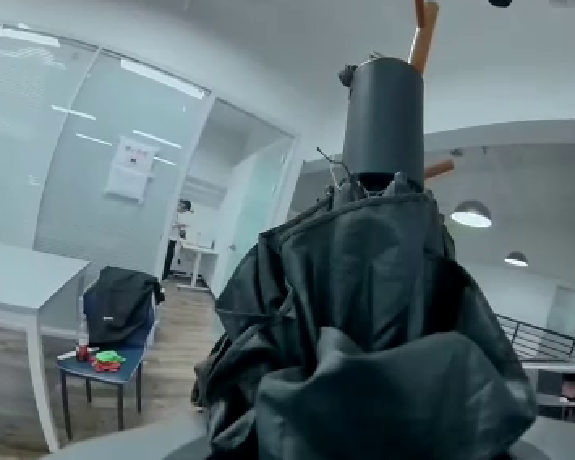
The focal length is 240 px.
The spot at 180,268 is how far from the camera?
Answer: 198.2 in
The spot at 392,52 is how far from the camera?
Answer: 77.7 in
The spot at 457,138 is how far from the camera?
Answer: 50.5 in
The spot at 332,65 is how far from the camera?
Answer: 102.5 in
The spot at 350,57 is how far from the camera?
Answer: 94.1 in
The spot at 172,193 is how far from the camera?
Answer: 87.5 in
